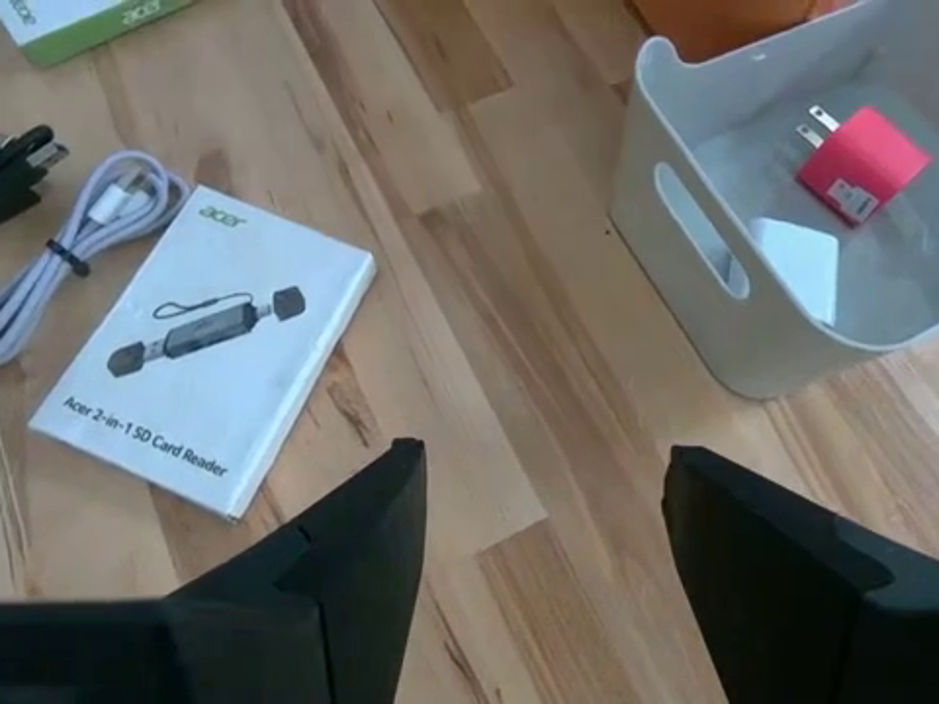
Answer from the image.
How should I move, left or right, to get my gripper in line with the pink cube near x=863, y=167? Right, judging by the image.
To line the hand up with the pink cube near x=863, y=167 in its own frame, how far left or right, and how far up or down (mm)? It's 155 millimeters right and 35 millimeters up.
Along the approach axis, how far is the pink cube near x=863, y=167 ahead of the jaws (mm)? About 197 millimeters.
